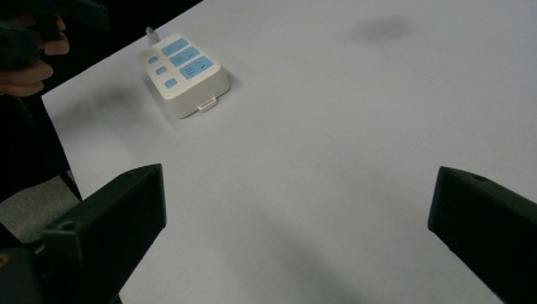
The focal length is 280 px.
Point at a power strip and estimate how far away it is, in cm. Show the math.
Location: (186, 74)
Endpoints: (158, 91), (211, 57)
Apparent span = √((211 − 158)² + (91 − 57)²) = 63 px
Actual span ≈ 6.8 cm
Distance = focal length × actual span / apparent span = 280 × 6.8 / 63 = 30.2 cm
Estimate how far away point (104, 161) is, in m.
0.293
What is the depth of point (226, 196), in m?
0.214
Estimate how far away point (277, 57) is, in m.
0.316
